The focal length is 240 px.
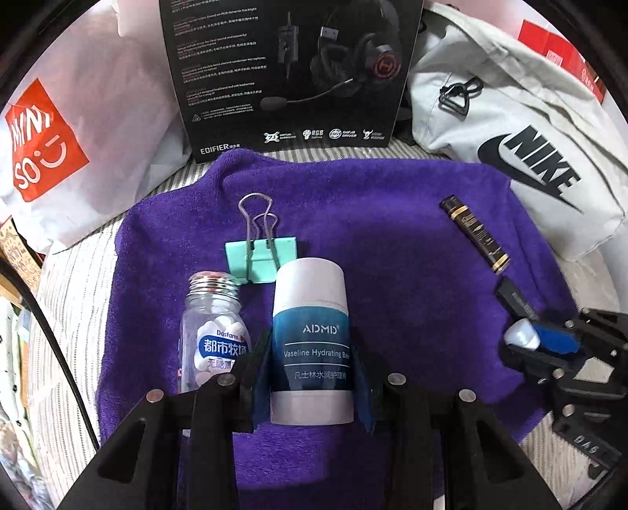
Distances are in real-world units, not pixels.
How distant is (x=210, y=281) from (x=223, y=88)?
6.42 inches

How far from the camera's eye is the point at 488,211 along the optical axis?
18.1 cm

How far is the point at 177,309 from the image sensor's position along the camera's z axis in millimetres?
135

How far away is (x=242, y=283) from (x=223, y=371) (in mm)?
61

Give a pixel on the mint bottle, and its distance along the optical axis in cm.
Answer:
(214, 334), 9.9 cm

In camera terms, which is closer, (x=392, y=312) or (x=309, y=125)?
(x=392, y=312)

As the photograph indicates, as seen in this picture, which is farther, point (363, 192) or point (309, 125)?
point (309, 125)

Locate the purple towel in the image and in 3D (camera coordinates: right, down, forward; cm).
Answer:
(393, 275), at (5.4, 0.2, 15.2)

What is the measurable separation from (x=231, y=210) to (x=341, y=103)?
0.474 feet

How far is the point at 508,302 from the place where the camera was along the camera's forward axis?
5.32 inches

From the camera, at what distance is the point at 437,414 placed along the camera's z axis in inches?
2.51

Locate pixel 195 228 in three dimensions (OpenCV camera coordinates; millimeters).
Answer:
(-78, -30, 148)

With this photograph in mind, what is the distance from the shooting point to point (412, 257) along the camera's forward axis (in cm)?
15.9

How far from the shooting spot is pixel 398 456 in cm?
4.7

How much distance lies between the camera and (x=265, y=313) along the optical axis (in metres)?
0.137

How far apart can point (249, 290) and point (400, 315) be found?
93 mm

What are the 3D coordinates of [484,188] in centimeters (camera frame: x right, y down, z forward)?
(16.8, -8.1, 17.8)

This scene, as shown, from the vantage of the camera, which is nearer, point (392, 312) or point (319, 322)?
point (319, 322)

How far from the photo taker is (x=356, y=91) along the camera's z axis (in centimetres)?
17.2
